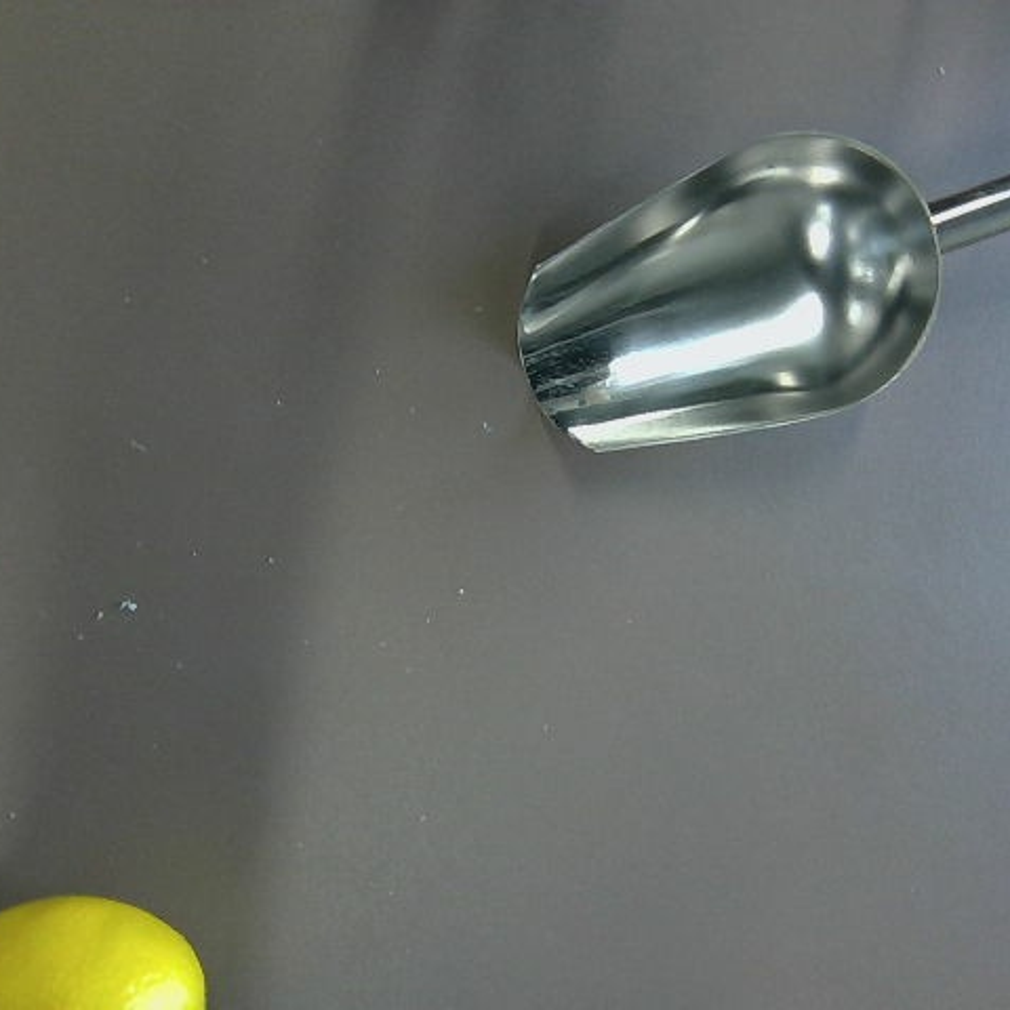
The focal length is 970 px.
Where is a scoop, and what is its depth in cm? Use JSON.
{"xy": [733, 327], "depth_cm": 35.0}
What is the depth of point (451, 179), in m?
0.358
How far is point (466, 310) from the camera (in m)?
0.361
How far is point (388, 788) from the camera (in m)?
0.366
